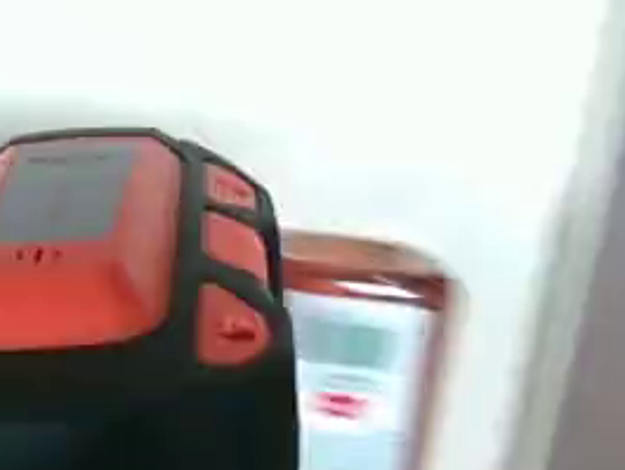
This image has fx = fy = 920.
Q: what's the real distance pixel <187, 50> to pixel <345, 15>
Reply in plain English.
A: 47mm or so.
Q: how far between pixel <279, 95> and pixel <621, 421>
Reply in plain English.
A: I get 154mm.
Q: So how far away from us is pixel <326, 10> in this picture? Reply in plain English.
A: Looks like 284mm.
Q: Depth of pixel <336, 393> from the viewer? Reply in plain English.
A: That's 241mm.
